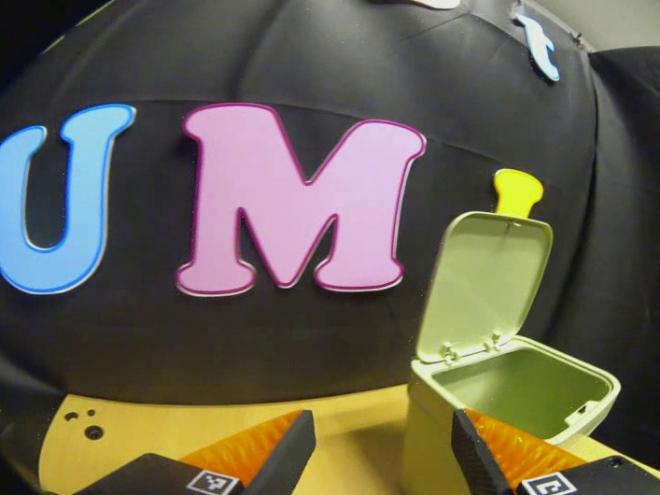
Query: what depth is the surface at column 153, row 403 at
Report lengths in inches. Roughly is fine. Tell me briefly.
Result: The surface at column 153, row 403 sits about 19 inches away.
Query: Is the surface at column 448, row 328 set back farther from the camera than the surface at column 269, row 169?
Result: no
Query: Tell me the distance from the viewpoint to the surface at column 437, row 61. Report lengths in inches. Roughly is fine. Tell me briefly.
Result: About 16 inches.
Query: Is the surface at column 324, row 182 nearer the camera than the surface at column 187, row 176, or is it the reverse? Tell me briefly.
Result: The surface at column 187, row 176, by the look of it.
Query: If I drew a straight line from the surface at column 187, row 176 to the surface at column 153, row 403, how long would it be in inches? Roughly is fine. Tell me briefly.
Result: It comes to 20 inches.
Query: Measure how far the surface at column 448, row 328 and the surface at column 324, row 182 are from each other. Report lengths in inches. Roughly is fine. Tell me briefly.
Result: Just about 11 inches.
